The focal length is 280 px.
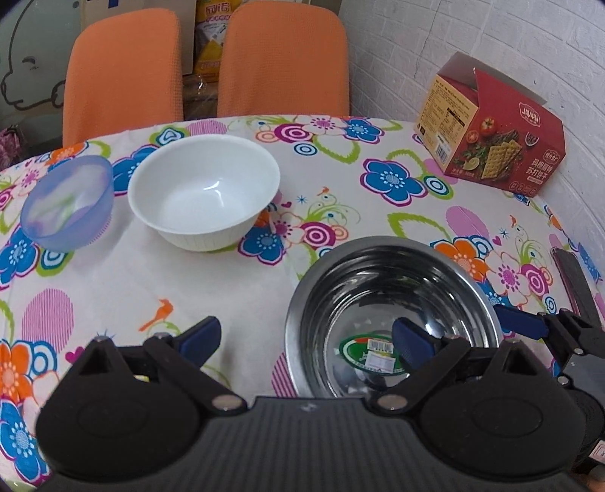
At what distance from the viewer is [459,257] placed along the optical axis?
254mm

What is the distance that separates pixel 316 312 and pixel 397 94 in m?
0.790

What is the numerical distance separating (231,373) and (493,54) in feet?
2.258

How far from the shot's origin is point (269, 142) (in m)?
0.310

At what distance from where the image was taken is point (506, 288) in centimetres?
24.2

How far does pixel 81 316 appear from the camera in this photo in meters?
0.150

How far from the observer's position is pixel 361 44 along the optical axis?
0.812m

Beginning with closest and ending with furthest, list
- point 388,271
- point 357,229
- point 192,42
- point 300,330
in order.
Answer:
point 300,330 → point 388,271 → point 357,229 → point 192,42

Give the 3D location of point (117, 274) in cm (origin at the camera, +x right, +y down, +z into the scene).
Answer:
(-14.9, 1.7, 17.8)

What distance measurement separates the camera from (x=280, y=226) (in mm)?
236

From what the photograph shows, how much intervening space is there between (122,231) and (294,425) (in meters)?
0.224

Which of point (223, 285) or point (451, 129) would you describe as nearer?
point (223, 285)

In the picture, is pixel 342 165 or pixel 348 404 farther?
pixel 342 165

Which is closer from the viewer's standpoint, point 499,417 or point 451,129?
point 499,417

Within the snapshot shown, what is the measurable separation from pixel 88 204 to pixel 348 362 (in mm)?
274

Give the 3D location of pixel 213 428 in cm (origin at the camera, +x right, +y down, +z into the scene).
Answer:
(-2.1, 3.8, 4.9)

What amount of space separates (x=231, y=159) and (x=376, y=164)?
0.176 metres

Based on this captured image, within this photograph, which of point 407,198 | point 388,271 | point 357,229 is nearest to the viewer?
point 388,271

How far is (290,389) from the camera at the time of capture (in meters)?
0.158

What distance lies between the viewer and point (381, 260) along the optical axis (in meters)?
0.187

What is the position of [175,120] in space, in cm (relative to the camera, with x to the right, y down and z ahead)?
(-34.3, -32.8, 59.0)

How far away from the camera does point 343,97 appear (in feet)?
2.424

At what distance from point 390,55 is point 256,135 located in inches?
26.52
